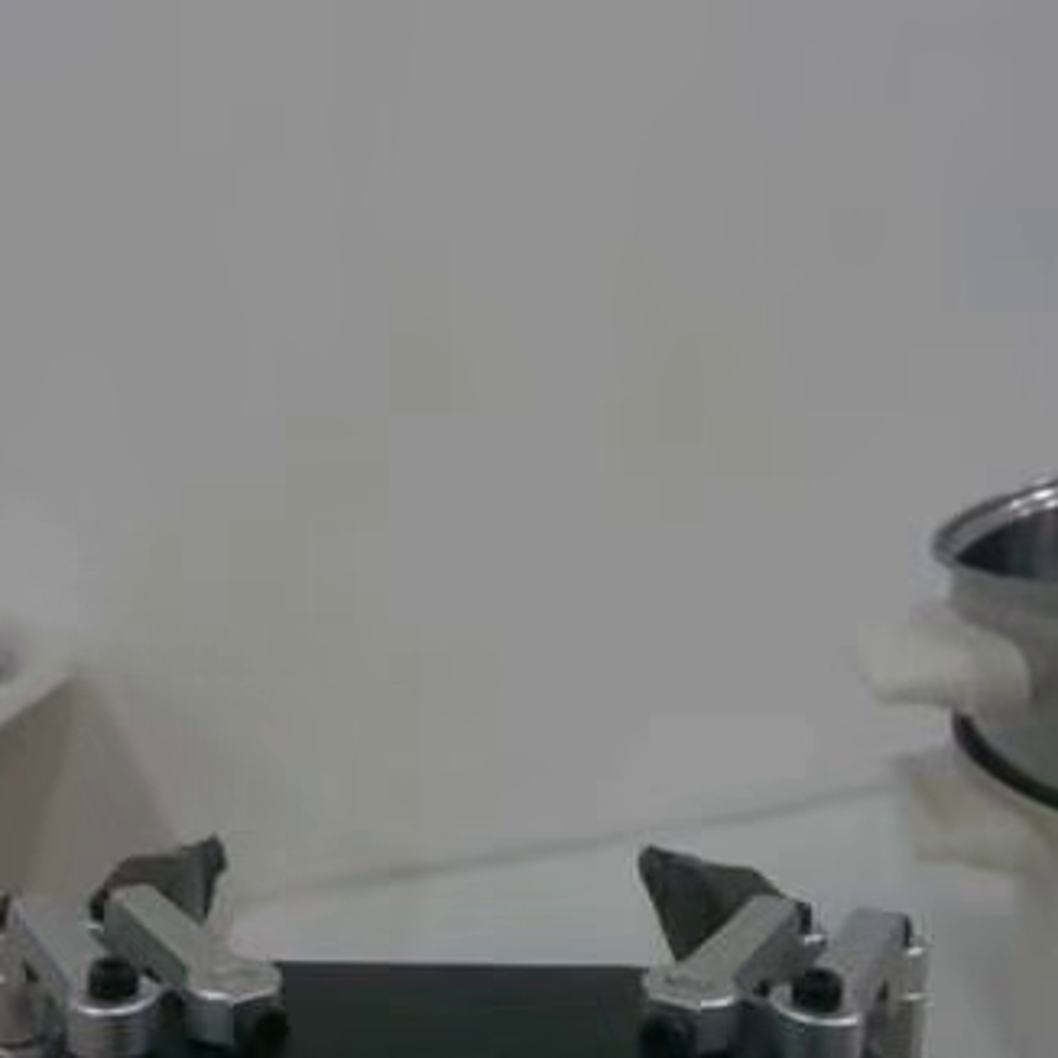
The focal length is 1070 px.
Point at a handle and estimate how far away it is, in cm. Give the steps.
Pixel: (942, 660)
Edges: (858, 647), (1028, 668)
Size in pixels = √((1028 - 858)² + (668 - 647)²) = 171 px
Real size ≈ 5.6 cm
Distance = focal length · real size / size in pixels = 1070 · 5.6 / 171 = 35.0 cm
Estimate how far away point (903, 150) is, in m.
0.63
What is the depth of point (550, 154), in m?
0.66
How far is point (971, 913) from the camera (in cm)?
54.9
